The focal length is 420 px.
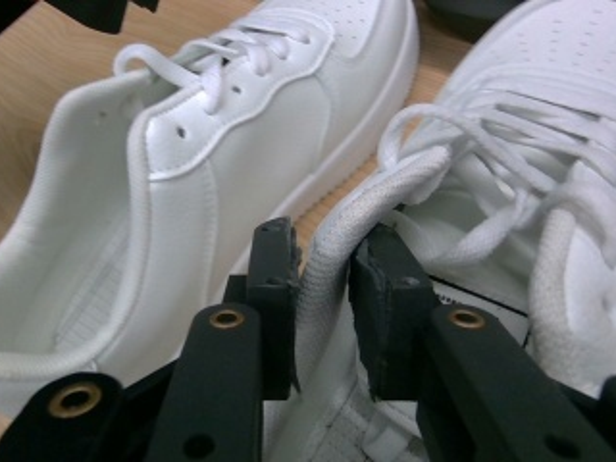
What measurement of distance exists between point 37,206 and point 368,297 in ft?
0.490

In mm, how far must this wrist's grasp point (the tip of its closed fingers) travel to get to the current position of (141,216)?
62

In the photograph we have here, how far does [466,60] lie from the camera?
0.600 ft

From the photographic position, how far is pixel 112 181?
182 mm

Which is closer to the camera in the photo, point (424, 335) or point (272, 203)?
point (424, 335)

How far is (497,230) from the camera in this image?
0.358ft

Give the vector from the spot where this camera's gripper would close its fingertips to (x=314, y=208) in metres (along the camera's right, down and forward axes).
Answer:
(0.000, -0.018, 0.108)

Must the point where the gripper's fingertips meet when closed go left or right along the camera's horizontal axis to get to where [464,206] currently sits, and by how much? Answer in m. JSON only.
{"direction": "right", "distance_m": 0.045}

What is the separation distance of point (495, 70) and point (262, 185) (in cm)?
10.2

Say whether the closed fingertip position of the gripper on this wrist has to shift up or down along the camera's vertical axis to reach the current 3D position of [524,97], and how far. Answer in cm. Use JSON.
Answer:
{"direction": "up", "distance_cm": 5.1}

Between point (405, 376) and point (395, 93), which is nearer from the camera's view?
point (405, 376)

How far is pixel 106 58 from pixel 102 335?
0.279 meters

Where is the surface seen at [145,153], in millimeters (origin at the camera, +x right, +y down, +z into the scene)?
(-52, -25, 131)

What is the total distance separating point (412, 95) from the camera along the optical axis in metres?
0.242

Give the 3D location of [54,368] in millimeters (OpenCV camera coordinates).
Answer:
(-70, 38, 111)

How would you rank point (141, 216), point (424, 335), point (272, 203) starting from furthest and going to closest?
point (272, 203) > point (141, 216) > point (424, 335)

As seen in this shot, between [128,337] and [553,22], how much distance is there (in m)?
0.204

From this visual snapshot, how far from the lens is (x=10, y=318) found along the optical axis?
0.168m

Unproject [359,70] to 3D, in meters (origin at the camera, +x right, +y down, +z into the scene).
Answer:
(0.023, -0.074, 0.193)

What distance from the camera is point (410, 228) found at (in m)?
0.130

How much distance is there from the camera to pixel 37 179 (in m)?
0.164

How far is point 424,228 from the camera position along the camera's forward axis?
13.2cm

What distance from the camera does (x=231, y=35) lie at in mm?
181

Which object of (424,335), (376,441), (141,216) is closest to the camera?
(424,335)

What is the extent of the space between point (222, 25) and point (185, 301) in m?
0.243

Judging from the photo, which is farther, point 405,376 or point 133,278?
point 133,278

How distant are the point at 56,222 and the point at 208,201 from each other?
0.251ft
